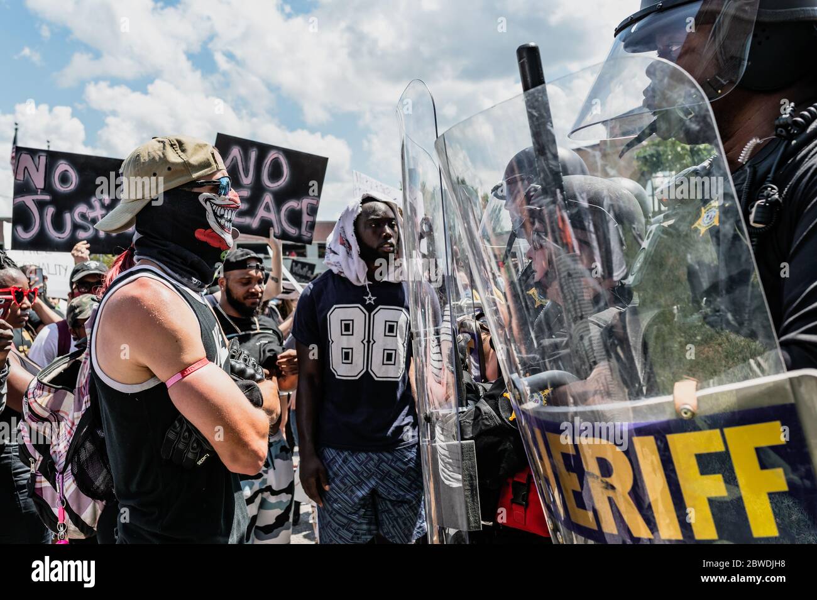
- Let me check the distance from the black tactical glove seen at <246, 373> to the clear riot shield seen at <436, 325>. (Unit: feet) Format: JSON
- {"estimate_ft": 1.6}
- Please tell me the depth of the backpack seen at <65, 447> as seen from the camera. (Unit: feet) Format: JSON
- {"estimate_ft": 5.5}
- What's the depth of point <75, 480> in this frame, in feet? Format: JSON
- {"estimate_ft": 5.4}
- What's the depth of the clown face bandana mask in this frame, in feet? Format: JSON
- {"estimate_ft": 5.6}
